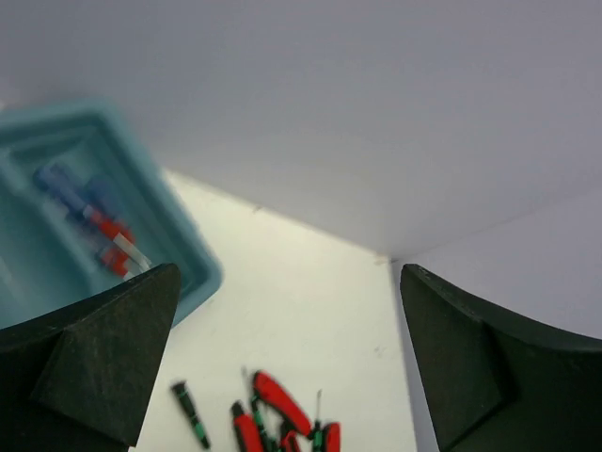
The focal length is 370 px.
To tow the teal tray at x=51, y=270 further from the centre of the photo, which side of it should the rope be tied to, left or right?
Left
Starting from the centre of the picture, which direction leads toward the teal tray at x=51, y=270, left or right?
Left
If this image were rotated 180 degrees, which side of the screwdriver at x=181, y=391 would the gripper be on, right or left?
Left
